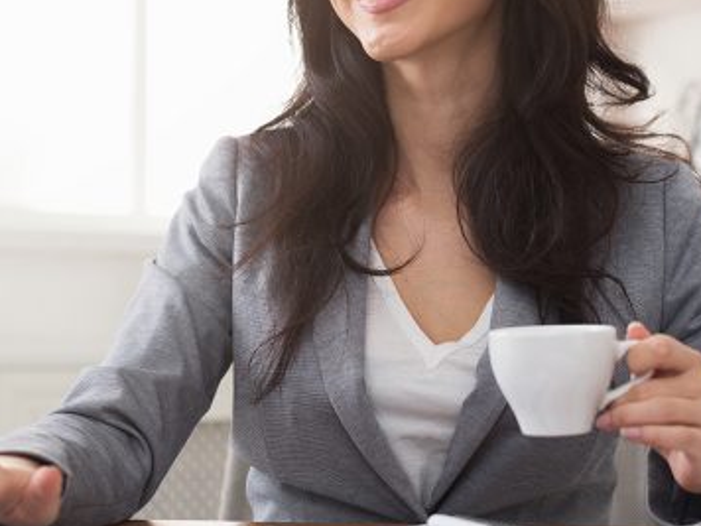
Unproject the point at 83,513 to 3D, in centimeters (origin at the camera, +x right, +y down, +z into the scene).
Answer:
(-21, 19, 137)

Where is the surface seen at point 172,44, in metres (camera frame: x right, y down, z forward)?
(-0.36, -0.44, 3.54)

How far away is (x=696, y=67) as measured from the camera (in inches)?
131

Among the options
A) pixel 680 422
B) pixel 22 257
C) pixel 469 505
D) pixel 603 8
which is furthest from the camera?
pixel 22 257

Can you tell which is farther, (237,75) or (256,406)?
(237,75)

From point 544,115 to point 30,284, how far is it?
154 cm

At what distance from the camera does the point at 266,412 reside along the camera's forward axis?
166cm

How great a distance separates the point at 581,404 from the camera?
1225 millimetres

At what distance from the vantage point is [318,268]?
1.69 meters

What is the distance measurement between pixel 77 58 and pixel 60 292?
50cm

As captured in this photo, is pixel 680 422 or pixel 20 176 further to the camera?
pixel 20 176

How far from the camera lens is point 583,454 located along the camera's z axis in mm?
1634

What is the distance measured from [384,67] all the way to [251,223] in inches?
10.1

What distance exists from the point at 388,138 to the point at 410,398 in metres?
0.32

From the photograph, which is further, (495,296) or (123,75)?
(123,75)

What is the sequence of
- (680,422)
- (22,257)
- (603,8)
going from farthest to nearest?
1. (22,257)
2. (603,8)
3. (680,422)

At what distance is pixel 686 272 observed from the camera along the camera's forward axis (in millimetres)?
1709

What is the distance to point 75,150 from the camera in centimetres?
341

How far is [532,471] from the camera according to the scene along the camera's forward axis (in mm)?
1605

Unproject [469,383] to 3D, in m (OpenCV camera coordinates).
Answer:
(0.11, 0.11, 1.65)

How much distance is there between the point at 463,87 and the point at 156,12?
1.76 metres

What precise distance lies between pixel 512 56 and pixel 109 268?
1.53 m
